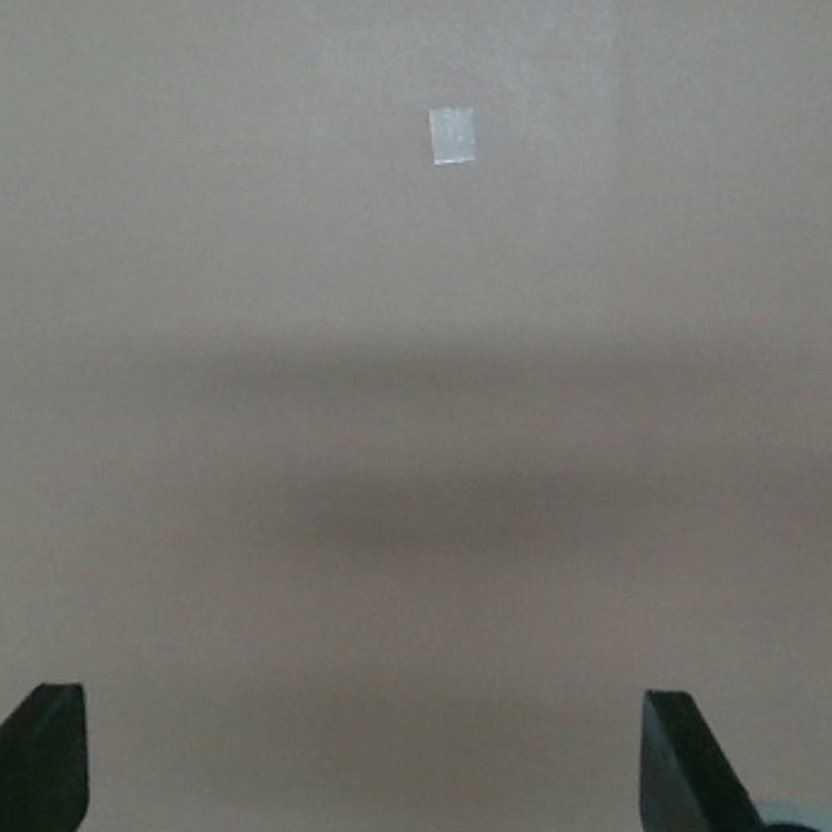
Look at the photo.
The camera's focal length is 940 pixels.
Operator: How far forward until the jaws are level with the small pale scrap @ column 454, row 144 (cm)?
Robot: 38.0
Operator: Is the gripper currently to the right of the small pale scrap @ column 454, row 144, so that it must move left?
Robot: no
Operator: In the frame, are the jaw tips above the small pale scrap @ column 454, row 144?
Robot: no
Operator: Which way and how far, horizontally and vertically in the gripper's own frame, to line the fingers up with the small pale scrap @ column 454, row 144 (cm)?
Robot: right 2.5 / up 14.8
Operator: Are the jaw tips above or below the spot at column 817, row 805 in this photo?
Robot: above
